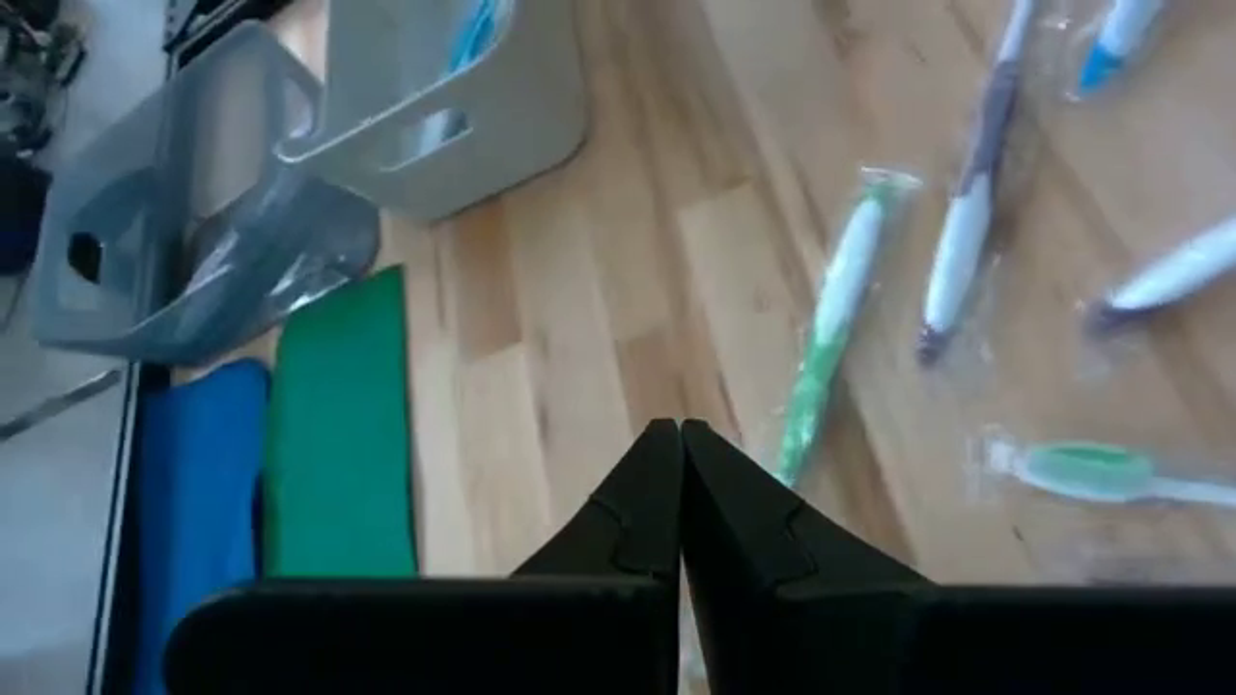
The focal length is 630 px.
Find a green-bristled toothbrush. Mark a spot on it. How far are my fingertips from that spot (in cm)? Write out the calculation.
Where the fingertips would meet: pixel (680, 462), depth ≈ 11.0 cm
Green-bristled toothbrush: pixel (885, 184), depth ≈ 24.9 cm
Ahead = object depth - fingertip depth = 24.9 - 11.0 = 13.9 cm
Right of the fingertips ≈ 9.5 cm
Down from the fingertips ≈ -8.7 cm
Total distance = √(ahead² + right² + down²) = √(13.9² + 9.5² + (-8.7)²) = 19.0 cm
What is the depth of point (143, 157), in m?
0.459
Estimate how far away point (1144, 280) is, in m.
0.196
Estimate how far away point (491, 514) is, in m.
0.282
